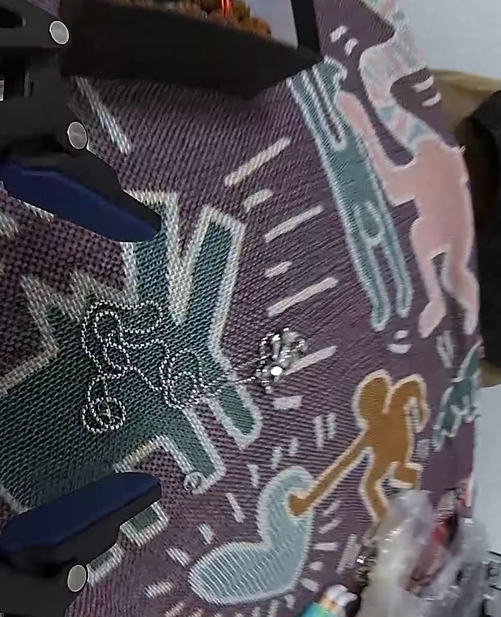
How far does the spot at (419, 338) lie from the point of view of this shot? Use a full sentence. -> Relative to the camera, the spot at (419, 338) sits at a depth of 33.7 cm.
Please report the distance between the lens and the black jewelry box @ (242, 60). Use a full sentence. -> The estimated depth of the black jewelry box @ (242, 60) from the camera is 15.6 cm.
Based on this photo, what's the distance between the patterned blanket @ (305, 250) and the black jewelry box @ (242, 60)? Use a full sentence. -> Measured in 3D, the distance from the patterned blanket @ (305, 250) to the black jewelry box @ (242, 60) is 12.1 cm.
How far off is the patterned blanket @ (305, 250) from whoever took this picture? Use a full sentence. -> The patterned blanket @ (305, 250) has a depth from the camera of 23.7 cm.
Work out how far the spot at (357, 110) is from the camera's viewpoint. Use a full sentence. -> Measured from the camera, the spot at (357, 110) is 27.0 cm away.
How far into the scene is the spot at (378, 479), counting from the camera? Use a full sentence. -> The depth of the spot at (378, 479) is 30.7 cm.
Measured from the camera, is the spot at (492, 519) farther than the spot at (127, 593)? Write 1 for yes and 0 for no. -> 1
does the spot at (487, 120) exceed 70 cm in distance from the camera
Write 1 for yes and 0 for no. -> 0
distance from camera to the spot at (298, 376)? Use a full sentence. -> The distance from the camera to the spot at (298, 376) is 23.7 cm.
